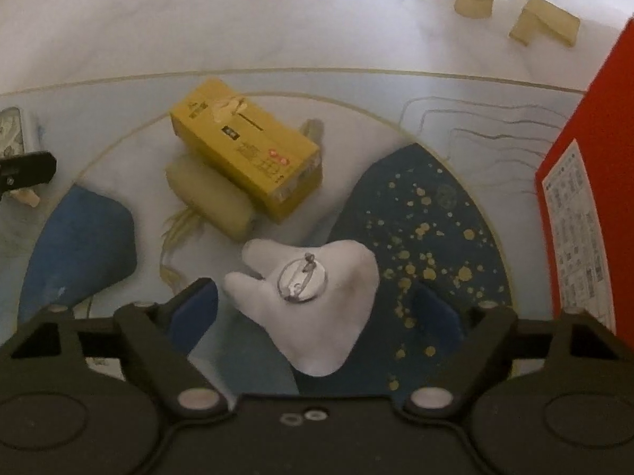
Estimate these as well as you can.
To get to the white plush toy at (x=315, y=298), does the olive-green roll at (x=214, y=196) need to travel up or down in the frame?
Down
In the photo, is the white plush toy at (x=315, y=298) right or left of the olive-green roll at (x=214, y=196)?
Right
To be placed on the white plush toy at (x=315, y=298), does the yellow box at (x=246, y=149) have to go down or up in the frame?
Down
Is the yellow box at (x=246, y=149) wider than a width of 20 mm? Write 1 for yes and 0 for no.
1
